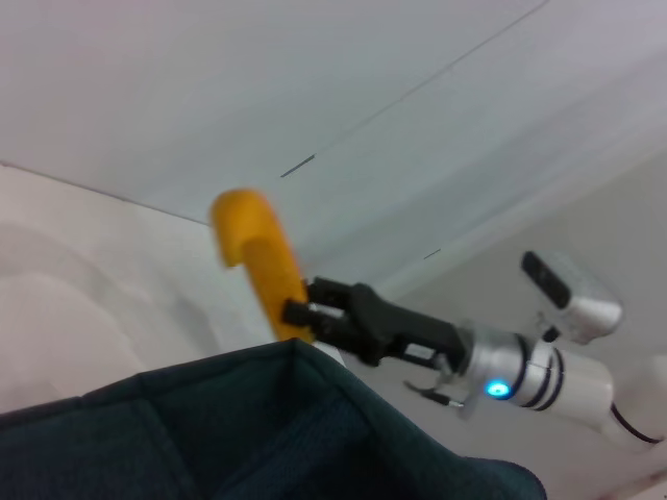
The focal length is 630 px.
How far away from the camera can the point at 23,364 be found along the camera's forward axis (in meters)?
0.376

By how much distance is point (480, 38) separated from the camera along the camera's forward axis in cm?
57.5

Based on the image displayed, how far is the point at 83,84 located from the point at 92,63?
0.85 inches

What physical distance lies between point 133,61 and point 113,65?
13 millimetres

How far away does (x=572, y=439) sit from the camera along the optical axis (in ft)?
4.830

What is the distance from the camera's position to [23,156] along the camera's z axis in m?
0.453

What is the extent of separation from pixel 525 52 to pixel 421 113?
4.58 inches

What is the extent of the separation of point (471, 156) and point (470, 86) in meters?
0.203

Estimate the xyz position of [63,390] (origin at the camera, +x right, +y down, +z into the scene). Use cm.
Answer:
(-16.2, 8.4, 39.4)

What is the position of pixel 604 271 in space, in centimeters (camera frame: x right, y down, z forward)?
(63.2, 4.2, 145.6)

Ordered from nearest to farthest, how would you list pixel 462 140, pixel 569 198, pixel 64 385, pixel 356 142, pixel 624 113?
pixel 64 385
pixel 356 142
pixel 462 140
pixel 624 113
pixel 569 198

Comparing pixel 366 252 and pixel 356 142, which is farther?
pixel 366 252

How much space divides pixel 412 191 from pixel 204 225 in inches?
12.37

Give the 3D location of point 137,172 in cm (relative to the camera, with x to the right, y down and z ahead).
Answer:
(-16.0, -6.8, 53.7)

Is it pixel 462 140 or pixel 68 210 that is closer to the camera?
pixel 68 210

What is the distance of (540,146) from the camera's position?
3.091 feet

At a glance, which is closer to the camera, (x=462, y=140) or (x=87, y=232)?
(x=87, y=232)

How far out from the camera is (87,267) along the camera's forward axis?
0.476m

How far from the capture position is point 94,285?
47.2cm

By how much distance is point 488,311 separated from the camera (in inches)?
59.91

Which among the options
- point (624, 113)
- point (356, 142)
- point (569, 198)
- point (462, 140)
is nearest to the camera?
point (356, 142)

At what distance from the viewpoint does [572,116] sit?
880mm

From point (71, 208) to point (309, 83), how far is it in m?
0.212
